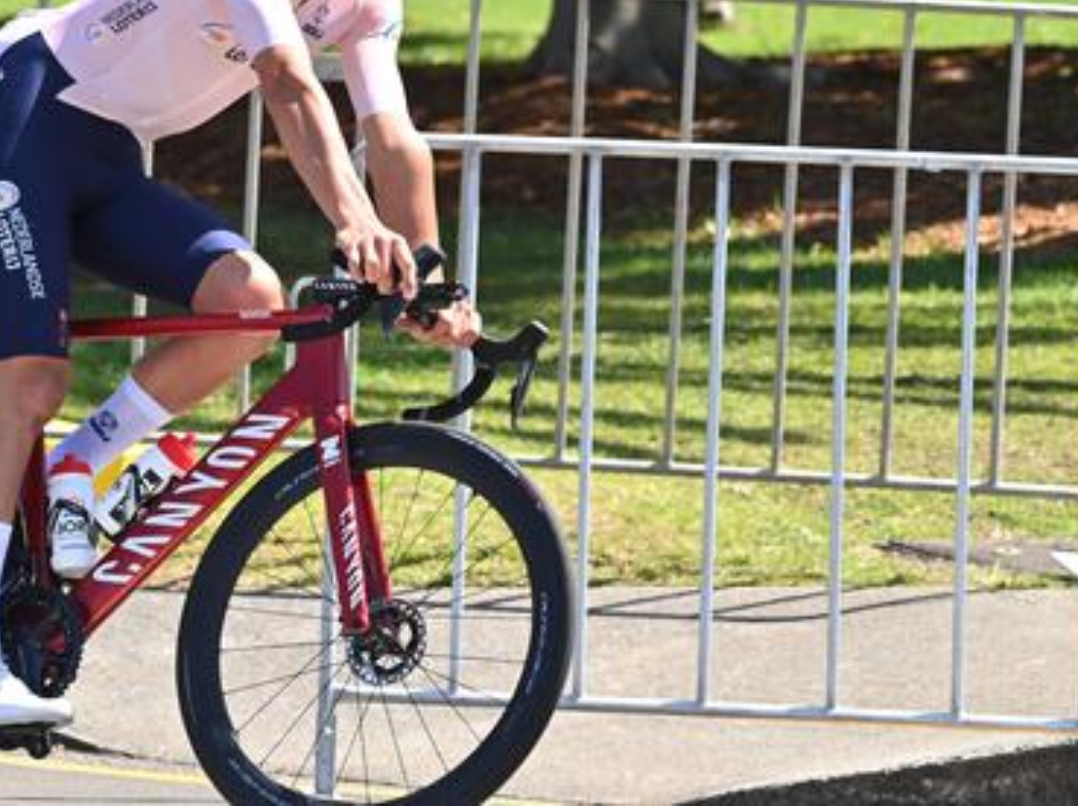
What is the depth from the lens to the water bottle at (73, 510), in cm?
1119.5
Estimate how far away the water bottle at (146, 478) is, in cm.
1135.0
